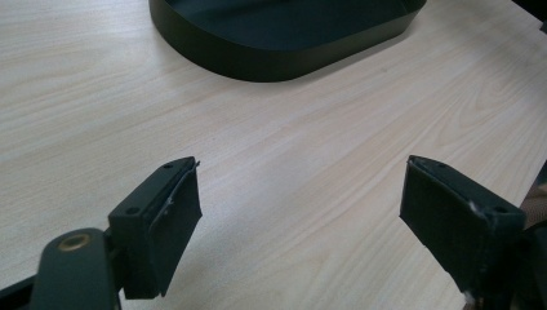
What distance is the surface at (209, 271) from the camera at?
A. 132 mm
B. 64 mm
A.

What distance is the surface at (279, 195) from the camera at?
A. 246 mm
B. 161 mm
B.

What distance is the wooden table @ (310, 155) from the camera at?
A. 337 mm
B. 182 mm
B.

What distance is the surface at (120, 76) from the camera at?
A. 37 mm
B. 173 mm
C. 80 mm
B.

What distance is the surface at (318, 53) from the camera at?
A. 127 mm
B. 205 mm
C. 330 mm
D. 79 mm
B.

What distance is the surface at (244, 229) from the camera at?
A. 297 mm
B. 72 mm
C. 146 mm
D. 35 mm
C.

